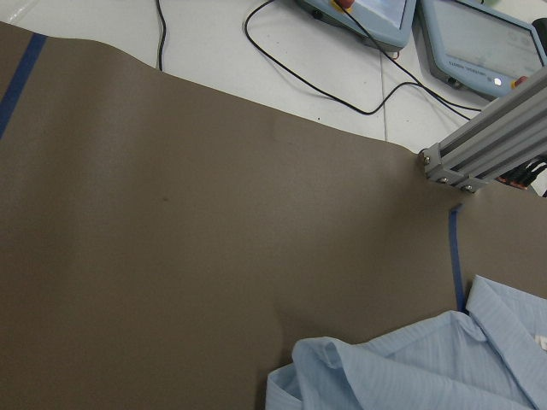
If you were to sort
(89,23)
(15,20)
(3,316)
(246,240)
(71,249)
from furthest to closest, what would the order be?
1. (89,23)
2. (15,20)
3. (246,240)
4. (71,249)
5. (3,316)

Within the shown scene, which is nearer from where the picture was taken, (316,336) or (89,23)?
(316,336)

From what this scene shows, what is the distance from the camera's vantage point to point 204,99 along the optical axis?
347 mm

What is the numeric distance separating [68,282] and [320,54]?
1.573 ft

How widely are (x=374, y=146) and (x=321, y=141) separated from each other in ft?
0.20

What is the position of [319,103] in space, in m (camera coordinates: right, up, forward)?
(0.063, 0.143, 0.549)

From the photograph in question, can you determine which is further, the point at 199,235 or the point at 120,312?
the point at 199,235

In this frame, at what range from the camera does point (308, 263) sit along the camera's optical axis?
0.32m

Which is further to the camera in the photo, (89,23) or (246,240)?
(89,23)

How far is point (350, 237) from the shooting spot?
1.139 feet

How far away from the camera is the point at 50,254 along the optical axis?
254mm

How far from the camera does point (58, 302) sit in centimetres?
24.5

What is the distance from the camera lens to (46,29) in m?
0.44

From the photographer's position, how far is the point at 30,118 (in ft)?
0.93

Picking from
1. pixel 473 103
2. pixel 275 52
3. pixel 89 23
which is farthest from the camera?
pixel 473 103

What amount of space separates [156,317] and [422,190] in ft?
0.92

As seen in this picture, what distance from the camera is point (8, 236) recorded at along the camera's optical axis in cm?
24.9

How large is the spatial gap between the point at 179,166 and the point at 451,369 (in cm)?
28.0

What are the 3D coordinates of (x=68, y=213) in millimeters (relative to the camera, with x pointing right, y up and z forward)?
(-138, -4, 268)

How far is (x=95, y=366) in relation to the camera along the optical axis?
23.9 centimetres

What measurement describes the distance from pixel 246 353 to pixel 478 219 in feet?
0.94

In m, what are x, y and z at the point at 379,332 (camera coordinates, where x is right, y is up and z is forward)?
(0.085, -0.101, 0.321)

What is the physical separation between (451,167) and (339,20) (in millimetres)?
329
